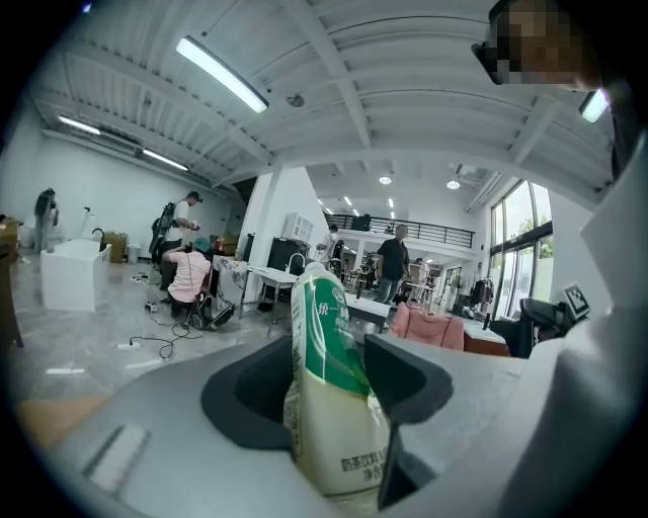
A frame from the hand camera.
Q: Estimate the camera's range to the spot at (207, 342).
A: about 121.9 cm
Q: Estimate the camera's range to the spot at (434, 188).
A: about 531.7 cm
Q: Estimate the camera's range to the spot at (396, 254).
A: about 218.9 cm
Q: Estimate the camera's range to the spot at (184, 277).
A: about 133.4 cm
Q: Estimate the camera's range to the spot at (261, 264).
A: about 238.7 cm
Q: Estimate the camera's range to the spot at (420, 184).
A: about 550.9 cm
